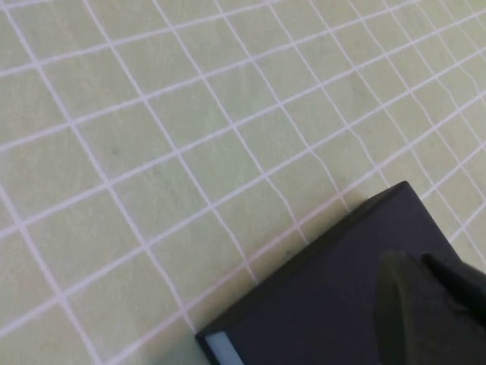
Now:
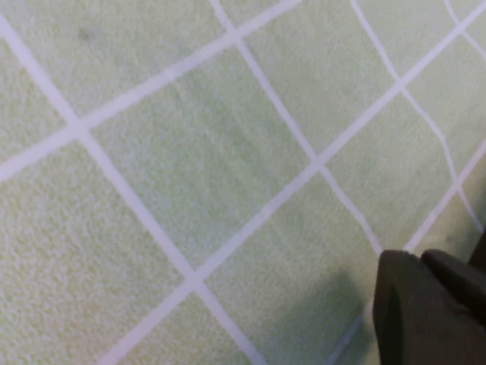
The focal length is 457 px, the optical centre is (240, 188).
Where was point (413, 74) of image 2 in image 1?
[272, 171]
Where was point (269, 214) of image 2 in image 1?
[183, 224]
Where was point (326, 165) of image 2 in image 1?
[215, 207]
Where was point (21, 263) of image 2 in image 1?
[83, 227]
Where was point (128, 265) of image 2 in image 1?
[120, 234]
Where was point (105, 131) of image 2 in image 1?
[117, 186]
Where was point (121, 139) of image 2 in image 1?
[123, 189]
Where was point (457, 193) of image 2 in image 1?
[296, 230]
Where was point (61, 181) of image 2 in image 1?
[99, 202]
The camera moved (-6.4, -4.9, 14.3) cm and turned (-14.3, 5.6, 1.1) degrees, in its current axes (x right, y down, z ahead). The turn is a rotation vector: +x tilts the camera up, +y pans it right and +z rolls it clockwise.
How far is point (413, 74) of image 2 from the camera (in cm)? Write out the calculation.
In image 1: (272, 171)
Lens distortion: small
Without the rotation = (272, 171) rotated by (14.3, -5.6, -1.1) degrees = (226, 53)
Shift in x = 226 - 413 = -187 px
Pixels from centre = 226 - 240 = -14 px
Depth = (focal length * move right - pixels from centre * move ahead) / shift = (457 * (-6.4) - (-14) * 14.3) / (-187) = (-2924.8 - (-200.2)) / (-187) = -2724.6 / (-187) = 14.6 cm
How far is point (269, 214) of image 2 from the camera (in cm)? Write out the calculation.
In image 1: (183, 224)
Lens distortion: small
Without the rotation = (183, 224) rotated by (14.3, -5.6, -1.1) degrees = (135, 110)
Shift in x = 135 - 269 = -134 px
Pixels from centre = 135 - 240 = -105 px
Depth = (focal length * move right - pixels from centre * move ahead) / shift = (457 * (-6.4) - (-105) * 14.3) / (-134) = (-2924.8 - (-1501.5)) / (-134) = -1423.3 / (-134) = 10.6 cm
